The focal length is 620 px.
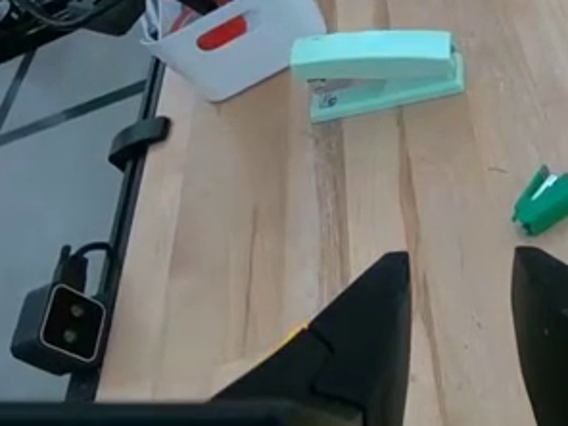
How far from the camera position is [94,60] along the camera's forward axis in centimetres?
266.1

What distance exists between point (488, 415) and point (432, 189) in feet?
0.475

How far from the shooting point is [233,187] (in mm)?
484

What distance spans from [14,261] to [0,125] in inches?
32.87

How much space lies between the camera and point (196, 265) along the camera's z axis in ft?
1.503

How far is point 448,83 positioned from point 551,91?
0.235ft

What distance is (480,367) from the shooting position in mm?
312

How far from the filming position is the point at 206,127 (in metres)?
0.541

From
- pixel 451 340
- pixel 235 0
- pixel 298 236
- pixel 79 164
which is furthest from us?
pixel 79 164

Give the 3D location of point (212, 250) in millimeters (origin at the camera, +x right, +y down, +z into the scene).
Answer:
(-48, 25, 459)

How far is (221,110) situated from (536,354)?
47.8 cm

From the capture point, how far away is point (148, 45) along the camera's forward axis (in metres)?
0.498

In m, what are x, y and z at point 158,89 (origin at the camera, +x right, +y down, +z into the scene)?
(-0.116, -0.119, 0.615)

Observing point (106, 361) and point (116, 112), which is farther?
point (116, 112)

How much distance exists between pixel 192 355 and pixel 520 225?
22.0 centimetres

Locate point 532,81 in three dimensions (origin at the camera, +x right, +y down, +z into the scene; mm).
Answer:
(166, -88, 390)

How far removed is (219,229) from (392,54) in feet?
0.576

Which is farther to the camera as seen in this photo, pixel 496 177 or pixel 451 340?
pixel 496 177

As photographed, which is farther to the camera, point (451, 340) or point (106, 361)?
point (106, 361)

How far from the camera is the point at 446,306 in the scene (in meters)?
0.340

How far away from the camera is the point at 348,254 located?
394 millimetres

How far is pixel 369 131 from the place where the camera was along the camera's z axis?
0.443 metres

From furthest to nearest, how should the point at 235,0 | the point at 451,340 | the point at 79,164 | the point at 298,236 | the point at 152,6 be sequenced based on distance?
the point at 79,164 > the point at 152,6 > the point at 235,0 > the point at 298,236 > the point at 451,340
